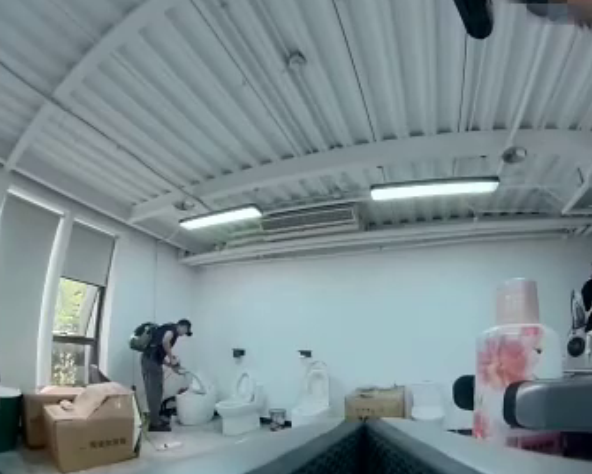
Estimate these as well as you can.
So how far is the spot at pixel (193, 342) from the spot at pixel (382, 322)? (Unit: m) Number only. 3.42
Work out how far the spot at pixel (161, 349) is from the spot at pixel (582, 172). (Unit: m) Number only. 5.80
The spot at pixel (250, 41) is how far from the camera? (Unit: m) Number only. 1.70
What's the distance from my viewpoint to the spot at pixel (193, 342)? (Unit: m) Number only. 4.65
How far is the spot at pixel (250, 41) located from the spot at pixel (197, 446)? (Unit: m) Number only. 4.02
